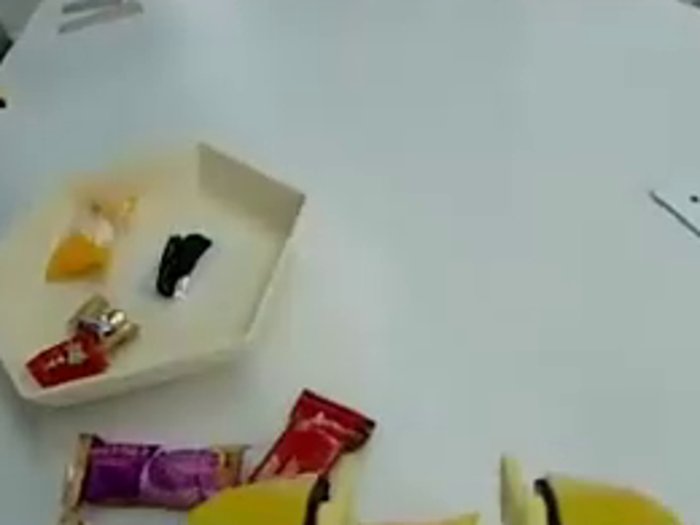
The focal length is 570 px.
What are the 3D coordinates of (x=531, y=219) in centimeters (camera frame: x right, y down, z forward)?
(12.1, -2.9, 36.4)

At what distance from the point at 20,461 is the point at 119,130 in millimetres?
339

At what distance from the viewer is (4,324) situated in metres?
0.298

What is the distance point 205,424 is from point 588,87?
1.602 feet

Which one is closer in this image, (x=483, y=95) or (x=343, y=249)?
(x=343, y=249)

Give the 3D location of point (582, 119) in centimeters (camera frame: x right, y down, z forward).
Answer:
(21.1, -13.1, 47.4)

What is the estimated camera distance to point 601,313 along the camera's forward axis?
0.294 metres

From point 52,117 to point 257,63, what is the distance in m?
0.236

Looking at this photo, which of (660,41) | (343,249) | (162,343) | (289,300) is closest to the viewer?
(162,343)

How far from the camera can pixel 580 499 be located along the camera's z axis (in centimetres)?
9.2

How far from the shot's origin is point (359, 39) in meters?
0.649

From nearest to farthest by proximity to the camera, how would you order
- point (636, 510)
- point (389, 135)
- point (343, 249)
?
1. point (636, 510)
2. point (343, 249)
3. point (389, 135)

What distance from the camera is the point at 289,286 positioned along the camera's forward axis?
1.070ft

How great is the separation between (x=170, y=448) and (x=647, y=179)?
1.256 ft

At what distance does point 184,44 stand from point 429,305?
1.762 ft

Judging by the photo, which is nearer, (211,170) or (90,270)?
(90,270)

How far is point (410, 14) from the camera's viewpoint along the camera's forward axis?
2.380ft

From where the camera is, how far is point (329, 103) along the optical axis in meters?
0.507

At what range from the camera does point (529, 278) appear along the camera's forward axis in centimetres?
32.0

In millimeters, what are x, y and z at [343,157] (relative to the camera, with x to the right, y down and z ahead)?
(-6, -81, 434)

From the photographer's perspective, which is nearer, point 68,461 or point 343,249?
point 68,461

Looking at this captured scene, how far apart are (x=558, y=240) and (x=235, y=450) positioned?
23.4 centimetres

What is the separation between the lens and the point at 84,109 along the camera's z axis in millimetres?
539
